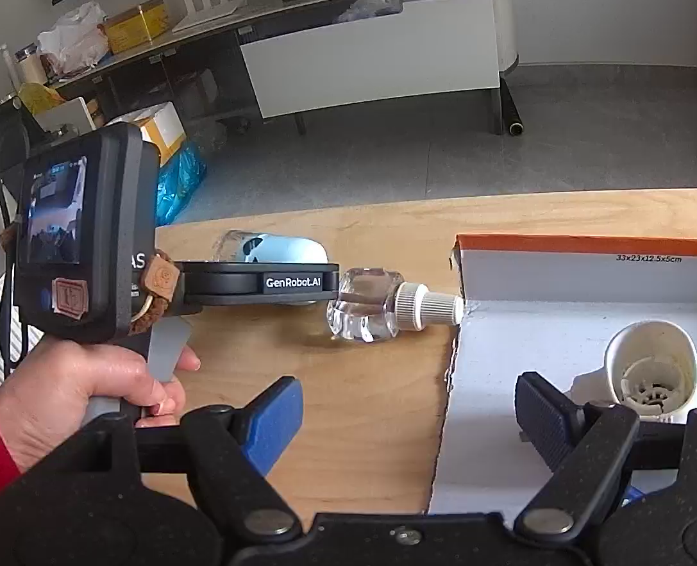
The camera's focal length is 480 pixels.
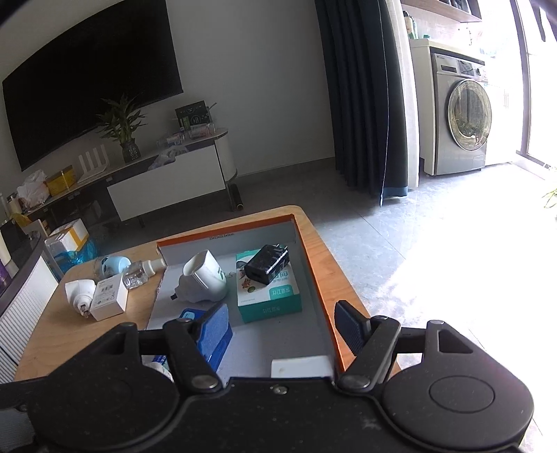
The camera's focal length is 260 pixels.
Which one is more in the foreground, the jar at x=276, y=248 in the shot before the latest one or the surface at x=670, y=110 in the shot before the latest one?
the jar at x=276, y=248 in the shot before the latest one
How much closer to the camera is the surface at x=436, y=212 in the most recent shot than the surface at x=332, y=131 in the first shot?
29.2 cm
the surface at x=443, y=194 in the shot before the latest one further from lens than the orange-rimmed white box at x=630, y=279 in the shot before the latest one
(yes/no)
yes
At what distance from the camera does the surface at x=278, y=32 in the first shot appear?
104.6 cm
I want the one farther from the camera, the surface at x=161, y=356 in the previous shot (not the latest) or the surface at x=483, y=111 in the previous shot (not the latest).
the surface at x=483, y=111 in the previous shot (not the latest)
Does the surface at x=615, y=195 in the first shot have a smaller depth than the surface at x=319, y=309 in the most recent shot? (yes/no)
no
